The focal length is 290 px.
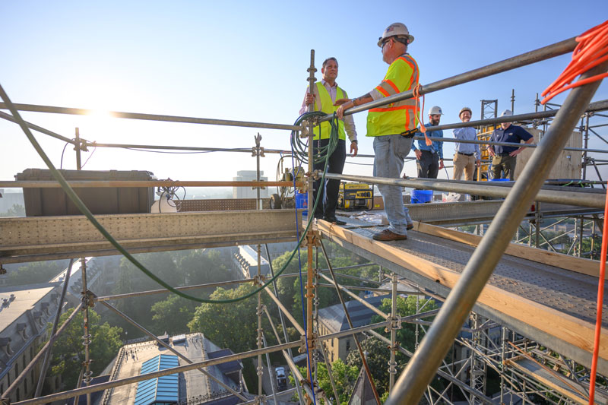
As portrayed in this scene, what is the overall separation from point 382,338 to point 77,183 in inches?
229

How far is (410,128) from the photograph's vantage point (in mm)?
2908

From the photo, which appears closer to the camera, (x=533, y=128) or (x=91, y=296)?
(x=91, y=296)

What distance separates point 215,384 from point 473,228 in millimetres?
63703

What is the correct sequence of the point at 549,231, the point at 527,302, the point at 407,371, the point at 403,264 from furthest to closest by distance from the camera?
the point at 549,231
the point at 403,264
the point at 527,302
the point at 407,371

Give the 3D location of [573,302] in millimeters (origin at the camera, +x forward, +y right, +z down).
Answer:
(1613, 1477, 546)

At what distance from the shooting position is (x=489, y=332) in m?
21.5

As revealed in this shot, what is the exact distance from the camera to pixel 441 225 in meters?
5.47

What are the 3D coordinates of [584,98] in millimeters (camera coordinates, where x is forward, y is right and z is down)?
(908, 867, -321)

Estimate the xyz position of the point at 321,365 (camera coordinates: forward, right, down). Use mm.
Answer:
(19484, 1132, 10821)

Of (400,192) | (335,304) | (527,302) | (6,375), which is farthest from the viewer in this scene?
(335,304)

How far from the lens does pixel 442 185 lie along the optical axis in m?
1.75

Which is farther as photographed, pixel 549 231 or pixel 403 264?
pixel 549 231

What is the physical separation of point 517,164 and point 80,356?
1187 inches

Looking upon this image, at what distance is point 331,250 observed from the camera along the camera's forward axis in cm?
5162

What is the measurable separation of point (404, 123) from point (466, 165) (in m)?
5.17

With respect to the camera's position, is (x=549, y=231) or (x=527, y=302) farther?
(x=549, y=231)

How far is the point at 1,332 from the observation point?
63.5 feet

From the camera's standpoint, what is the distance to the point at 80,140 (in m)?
5.60

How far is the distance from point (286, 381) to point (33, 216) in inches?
928

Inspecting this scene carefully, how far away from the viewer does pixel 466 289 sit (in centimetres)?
79

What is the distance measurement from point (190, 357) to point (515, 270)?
59.7ft

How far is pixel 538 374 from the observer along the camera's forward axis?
6.55m
